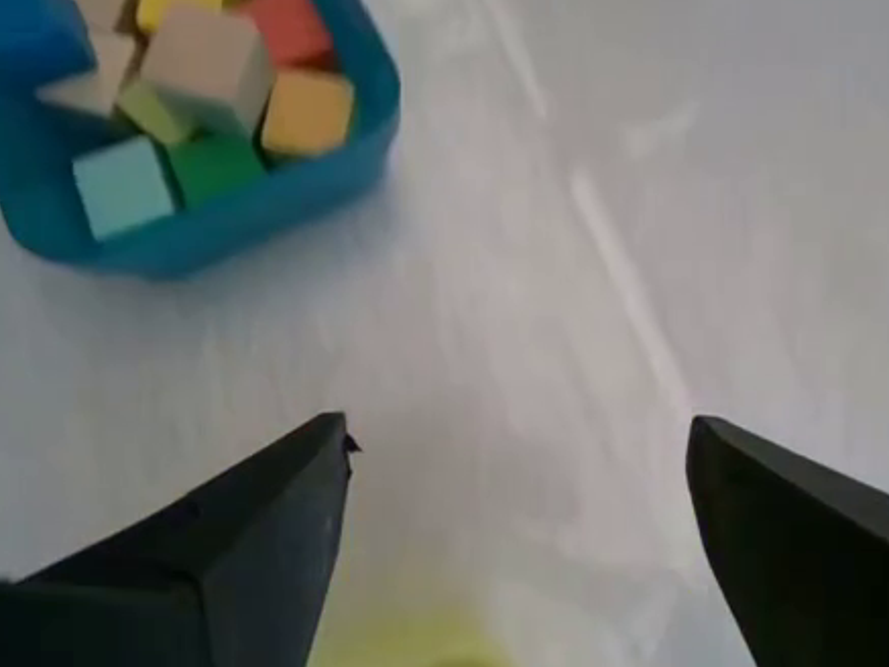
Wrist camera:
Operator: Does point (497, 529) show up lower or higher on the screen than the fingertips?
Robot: lower
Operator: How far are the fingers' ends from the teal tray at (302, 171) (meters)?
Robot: 0.137 m
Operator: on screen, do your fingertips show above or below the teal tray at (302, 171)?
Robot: below
